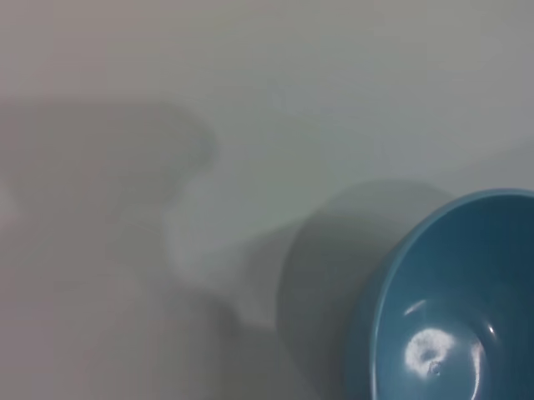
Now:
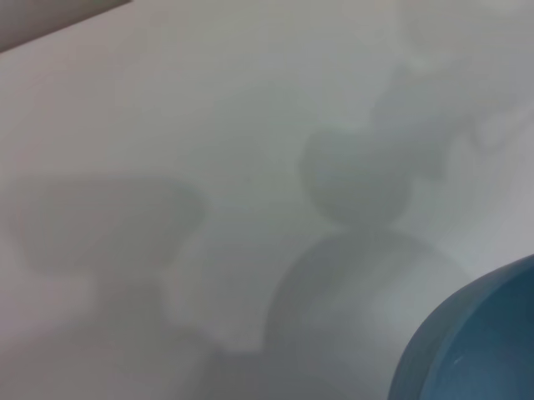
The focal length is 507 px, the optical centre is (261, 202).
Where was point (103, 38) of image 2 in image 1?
out of view
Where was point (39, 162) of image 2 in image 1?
out of view
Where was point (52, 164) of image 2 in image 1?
out of view
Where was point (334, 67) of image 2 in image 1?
out of view
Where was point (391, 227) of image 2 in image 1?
out of view
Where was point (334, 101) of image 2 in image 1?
out of view
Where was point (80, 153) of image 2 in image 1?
out of view
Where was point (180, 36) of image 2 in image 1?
out of view
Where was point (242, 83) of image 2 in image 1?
out of view
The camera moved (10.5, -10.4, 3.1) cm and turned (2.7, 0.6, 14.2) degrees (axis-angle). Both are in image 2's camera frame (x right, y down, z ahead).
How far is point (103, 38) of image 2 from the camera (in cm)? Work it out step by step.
Match in image 1: out of view, so can't triangulate
Estimated depth ≈ 31.2 cm
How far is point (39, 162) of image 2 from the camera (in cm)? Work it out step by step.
Match in image 1: out of view, so can't triangulate
Estimated depth ≈ 27.3 cm
